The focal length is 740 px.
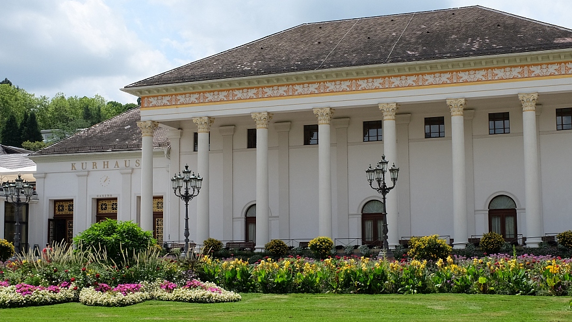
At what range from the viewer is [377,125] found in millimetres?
38801

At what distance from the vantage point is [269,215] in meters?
40.2

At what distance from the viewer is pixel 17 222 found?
3042 centimetres

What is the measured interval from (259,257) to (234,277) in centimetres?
1149

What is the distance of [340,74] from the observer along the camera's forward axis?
117ft

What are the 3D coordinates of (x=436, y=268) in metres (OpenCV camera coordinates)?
(4.97, 3.54, 24.10)

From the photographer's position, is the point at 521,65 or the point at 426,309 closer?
the point at 426,309

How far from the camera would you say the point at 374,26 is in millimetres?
40986

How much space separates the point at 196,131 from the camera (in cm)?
4205

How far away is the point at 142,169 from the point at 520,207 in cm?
1950

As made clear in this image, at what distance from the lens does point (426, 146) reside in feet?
125

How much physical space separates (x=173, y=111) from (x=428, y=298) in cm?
2269

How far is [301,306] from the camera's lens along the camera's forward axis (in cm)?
1786

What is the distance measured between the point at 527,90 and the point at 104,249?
20.4 metres

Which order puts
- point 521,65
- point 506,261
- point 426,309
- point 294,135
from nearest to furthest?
point 426,309
point 506,261
point 521,65
point 294,135

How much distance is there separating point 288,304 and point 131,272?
18.4 ft

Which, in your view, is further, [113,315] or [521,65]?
[521,65]

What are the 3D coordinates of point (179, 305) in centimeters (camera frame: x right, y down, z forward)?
(-274, 370, 1892)

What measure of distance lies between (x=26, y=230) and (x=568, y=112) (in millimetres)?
32432

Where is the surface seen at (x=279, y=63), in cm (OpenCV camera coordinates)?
(-31, -493, 3747)

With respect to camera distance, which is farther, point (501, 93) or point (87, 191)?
point (87, 191)

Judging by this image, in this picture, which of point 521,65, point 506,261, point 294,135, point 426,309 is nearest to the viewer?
point 426,309

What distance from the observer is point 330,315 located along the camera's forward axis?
15.8 meters
